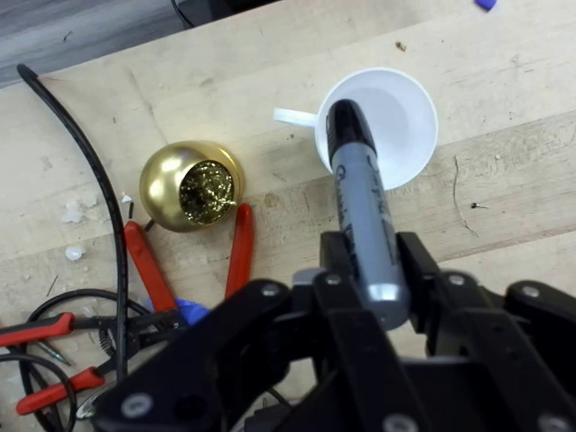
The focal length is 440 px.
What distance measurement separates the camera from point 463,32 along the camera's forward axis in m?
0.323

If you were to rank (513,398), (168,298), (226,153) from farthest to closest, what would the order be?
(168,298) → (226,153) → (513,398)

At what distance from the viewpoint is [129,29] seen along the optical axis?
123.0 centimetres

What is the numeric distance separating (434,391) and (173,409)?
0.166 feet

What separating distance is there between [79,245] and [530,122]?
1.238 ft

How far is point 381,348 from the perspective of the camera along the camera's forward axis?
9.1cm

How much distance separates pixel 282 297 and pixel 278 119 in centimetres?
22.1

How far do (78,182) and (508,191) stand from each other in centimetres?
34.7

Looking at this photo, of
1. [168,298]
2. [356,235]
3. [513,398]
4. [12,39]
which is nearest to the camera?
[513,398]

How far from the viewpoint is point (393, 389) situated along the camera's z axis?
76 millimetres

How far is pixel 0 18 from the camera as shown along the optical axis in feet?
4.135

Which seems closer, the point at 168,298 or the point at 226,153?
the point at 226,153

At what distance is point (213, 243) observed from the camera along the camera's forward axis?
0.369m

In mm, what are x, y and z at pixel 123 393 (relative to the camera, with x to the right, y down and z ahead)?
(-31, 34, 84)

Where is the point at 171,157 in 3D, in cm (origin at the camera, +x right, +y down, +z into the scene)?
(-7.8, -3.9, 29.7)

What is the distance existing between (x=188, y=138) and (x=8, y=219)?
0.570ft

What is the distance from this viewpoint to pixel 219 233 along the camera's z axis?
14.46 inches

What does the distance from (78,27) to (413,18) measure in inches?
47.48

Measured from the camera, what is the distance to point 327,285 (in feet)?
0.408

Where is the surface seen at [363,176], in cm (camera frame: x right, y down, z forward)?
(3.2, -1.7, 18.6)

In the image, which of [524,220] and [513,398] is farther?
[524,220]

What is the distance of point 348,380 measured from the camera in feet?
0.263

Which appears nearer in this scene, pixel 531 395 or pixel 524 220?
pixel 531 395
